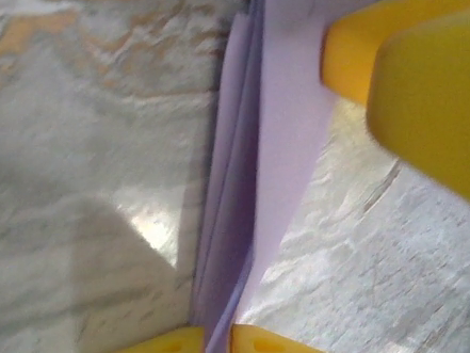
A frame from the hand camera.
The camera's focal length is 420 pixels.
<question>Give the horizontal offset in the image from the fingertips to the lilac paper seen at (285, 95). Reply in plain English.</question>
<answer>Probably 1.5 cm to the right.</answer>
<question>how far ahead along the gripper direction is the lilac paper seen at (285, 95)
Reply in plain English.</question>
<answer>Around 2.2 cm to go.</answer>
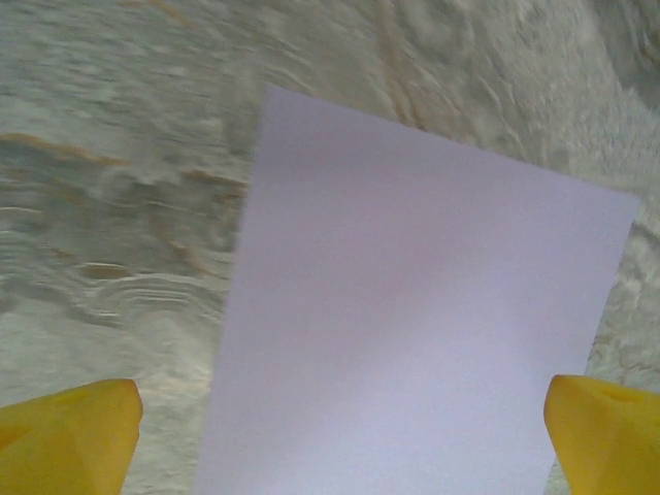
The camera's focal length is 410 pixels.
<question>Give the horizontal offset in the image from the fingertips to the paper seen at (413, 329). Reply in plain English.</question>
<answer>Probably 3.2 cm to the right.</answer>
<question>how far ahead along the gripper direction is the paper
Reply in plain English.</question>
<answer>Around 7.6 cm to go.</answer>
